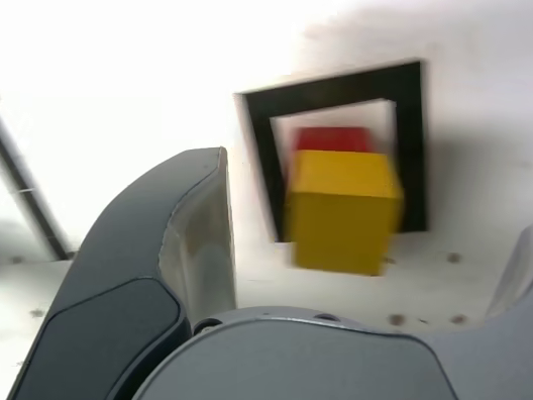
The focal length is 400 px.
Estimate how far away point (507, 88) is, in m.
0.193
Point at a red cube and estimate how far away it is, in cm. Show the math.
Pixel: (332, 138)
Edge pixels: (295, 138), (372, 139)
Apparent span = √((372 - 295)² + (139 - 138)²) = 77 px
Real span ≈ 4.1 cm
Distance = focal length × real span / apparent span = 400 × 4.1 / 77 = 21.3 cm
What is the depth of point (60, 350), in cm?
6.5
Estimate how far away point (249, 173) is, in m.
0.249
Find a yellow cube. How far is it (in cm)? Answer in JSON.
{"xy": [343, 211], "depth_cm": 15.7}
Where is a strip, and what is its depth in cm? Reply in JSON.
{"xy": [11, 172], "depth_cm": 29.2}
